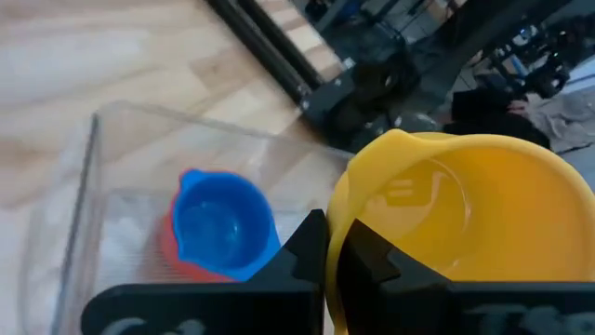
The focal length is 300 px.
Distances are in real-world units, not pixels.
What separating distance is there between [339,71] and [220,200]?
38.9 centimetres

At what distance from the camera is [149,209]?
258mm

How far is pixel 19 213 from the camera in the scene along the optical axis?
0.208 metres

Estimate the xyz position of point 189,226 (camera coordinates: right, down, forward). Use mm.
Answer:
(-90, 45, 245)

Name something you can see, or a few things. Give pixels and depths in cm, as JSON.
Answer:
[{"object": "blue cup", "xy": [223, 223], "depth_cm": 26.7}]

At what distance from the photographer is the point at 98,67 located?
288 millimetres

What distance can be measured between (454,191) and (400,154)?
0.167 feet

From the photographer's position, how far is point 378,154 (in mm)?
92

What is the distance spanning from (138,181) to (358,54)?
221.3 centimetres

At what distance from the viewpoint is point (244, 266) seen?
224mm

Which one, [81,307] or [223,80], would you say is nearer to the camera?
[81,307]

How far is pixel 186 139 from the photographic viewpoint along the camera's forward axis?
1.014 feet

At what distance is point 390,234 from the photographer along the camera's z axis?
0.409ft

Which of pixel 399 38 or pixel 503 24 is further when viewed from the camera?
pixel 399 38

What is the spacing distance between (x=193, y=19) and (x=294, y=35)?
7.36 inches

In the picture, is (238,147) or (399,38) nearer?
(238,147)

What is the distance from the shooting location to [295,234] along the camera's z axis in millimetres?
82

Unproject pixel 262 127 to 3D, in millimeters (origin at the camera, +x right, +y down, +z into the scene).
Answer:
(-47, -55, 379)
